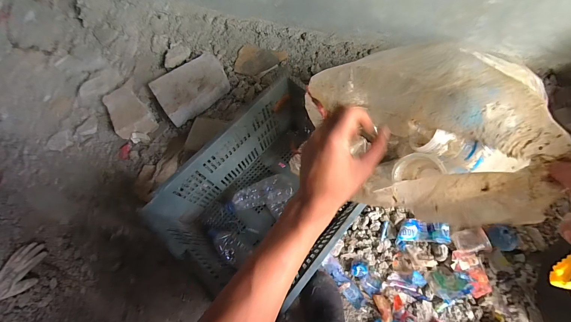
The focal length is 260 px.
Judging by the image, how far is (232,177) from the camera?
0.824 metres

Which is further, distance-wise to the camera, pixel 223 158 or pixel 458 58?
pixel 223 158

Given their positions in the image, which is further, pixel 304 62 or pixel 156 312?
pixel 304 62

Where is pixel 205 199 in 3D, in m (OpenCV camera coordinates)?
(-0.239, 0.115, 0.790)

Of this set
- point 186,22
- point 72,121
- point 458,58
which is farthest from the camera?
point 186,22

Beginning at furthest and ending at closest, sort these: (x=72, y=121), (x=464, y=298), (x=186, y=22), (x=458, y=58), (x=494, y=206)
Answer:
1. (x=186, y=22)
2. (x=72, y=121)
3. (x=464, y=298)
4. (x=458, y=58)
5. (x=494, y=206)

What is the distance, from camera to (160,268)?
2.488 ft

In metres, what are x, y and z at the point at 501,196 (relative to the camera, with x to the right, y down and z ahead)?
(0.199, 0.033, 0.242)

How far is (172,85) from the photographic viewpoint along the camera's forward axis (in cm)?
94.6

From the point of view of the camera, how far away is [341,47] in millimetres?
1023

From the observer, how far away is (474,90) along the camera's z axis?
26.8 centimetres

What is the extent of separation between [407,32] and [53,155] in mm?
1311

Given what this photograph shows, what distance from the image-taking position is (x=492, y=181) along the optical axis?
0.824ft

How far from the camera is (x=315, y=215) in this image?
11.95 inches

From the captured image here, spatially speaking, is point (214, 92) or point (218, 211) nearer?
point (218, 211)

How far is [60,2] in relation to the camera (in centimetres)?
119.2

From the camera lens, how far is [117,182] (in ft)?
2.896

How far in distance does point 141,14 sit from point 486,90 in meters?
1.304

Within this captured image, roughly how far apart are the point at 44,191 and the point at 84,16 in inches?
29.81

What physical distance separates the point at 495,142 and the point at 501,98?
0.149 feet

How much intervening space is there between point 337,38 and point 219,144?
67.4 centimetres

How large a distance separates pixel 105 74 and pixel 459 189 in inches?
48.67

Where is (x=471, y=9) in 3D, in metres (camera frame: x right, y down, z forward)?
(0.559, -0.454, 0.792)
